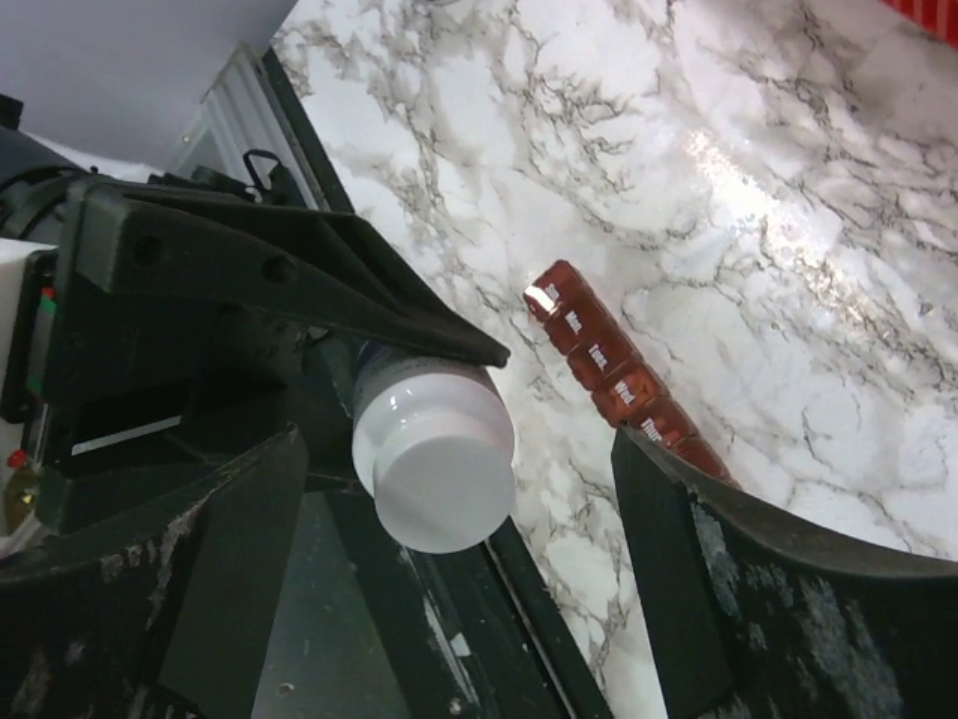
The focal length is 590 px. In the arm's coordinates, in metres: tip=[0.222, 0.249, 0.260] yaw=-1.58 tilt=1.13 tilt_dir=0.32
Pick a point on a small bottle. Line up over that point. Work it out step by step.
Small bottle: pixel (434, 438)
Going straight down, the gripper lands at: (474, 440)
Error right in the picture: about -0.008 m
Error up in the picture: about 0.001 m
Picture right, in the arm's axes = (cos(yaw), sin(yaw)) = (cos(-1.58), sin(-1.58)) = (-0.009, -1.000)
Picture up, in the arm's axes = (-sin(yaw), cos(yaw)) = (1.000, -0.009)
Move = error right * picture right + error up * picture up = -0.008 * (-0.009, -1.000) + 0.001 * (1.000, -0.009) = (0.001, 0.008) m
Goal = tip + move = (0.222, 0.249) + (0.001, 0.008) = (0.223, 0.257) m
Distance to move = sqrt(0.001^2 + 0.008^2) = 0.008 m
Lined up to begin with (within 0.02 m)? 0.008 < 0.02, so yes
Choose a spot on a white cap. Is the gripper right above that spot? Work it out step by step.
White cap: pixel (443, 486)
Going straight down, the gripper lands at: (474, 440)
Error right in the picture: about -0.010 m
Error up in the picture: about -0.012 m
Picture right, in the arm's axes = (cos(yaw), sin(yaw)) = (cos(-1.58), sin(-1.58)) = (-0.009, -1.000)
Picture up, in the arm's axes = (-sin(yaw), cos(yaw)) = (1.000, -0.009)
Move = error right * picture right + error up * picture up = -0.010 * (-0.009, -1.000) + (-0.012) * (1.000, -0.009) = (-0.012, 0.010) m
Goal = tip + move = (0.222, 0.249) + (-0.012, 0.010) = (0.210, 0.259) m
Distance to move = sqrt((-0.012)^2 + 0.010^2) = 0.016 m
Lined up (within 0.02 m)? 0.016 < 0.02, so yes
